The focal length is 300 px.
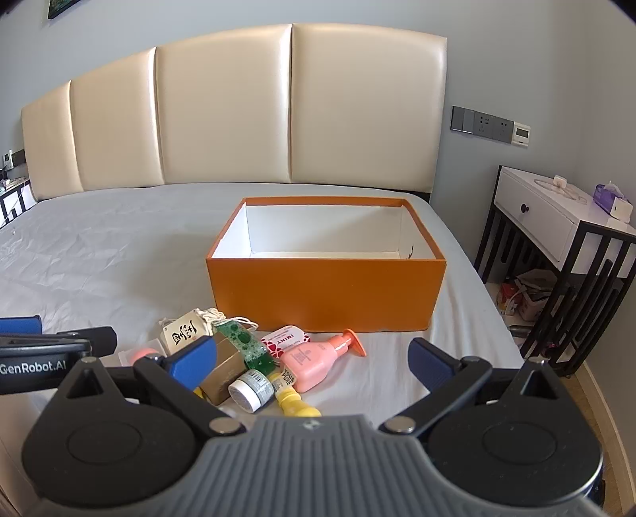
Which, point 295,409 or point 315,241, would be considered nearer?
point 295,409

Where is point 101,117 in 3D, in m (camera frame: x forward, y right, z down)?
(0.809, -0.812, -0.573)

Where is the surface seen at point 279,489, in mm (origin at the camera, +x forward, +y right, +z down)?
(39, -6, 37)

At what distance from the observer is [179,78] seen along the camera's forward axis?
0.749 metres

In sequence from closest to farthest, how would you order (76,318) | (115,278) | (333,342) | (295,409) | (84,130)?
(295,409) < (333,342) < (76,318) < (115,278) < (84,130)

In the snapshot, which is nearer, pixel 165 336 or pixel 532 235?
pixel 165 336

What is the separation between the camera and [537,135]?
81.1 cm

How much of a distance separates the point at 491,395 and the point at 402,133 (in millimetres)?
886

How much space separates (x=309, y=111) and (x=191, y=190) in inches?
17.82

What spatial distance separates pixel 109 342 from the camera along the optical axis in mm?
144

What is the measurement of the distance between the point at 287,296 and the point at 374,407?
0.553 ft

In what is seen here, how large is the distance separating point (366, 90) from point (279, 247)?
55.4 cm

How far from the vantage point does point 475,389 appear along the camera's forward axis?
69 millimetres

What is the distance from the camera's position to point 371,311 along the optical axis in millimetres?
378

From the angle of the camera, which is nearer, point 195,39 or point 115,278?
point 115,278

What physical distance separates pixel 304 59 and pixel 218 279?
0.721 meters

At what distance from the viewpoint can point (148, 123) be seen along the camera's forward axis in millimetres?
834

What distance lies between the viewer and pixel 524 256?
105.5 cm

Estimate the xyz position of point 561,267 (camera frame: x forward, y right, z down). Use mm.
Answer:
(567, 626, -1)

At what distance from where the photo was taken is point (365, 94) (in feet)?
2.479

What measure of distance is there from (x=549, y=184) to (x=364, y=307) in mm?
886

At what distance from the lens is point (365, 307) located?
375mm

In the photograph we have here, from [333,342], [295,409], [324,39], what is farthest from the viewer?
[324,39]
